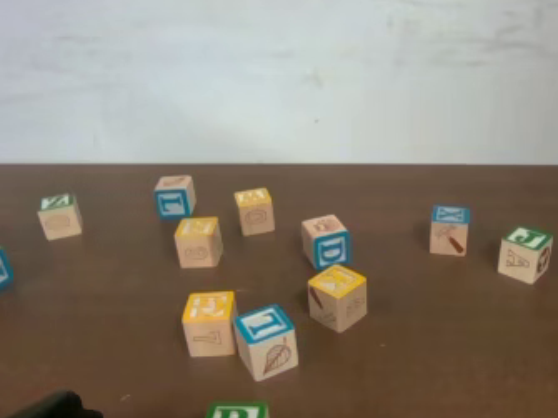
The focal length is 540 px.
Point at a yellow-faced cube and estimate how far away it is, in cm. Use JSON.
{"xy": [335, 287], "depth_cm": 36.9}
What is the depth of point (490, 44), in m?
0.560
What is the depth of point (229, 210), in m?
0.537
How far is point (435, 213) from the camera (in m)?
0.458
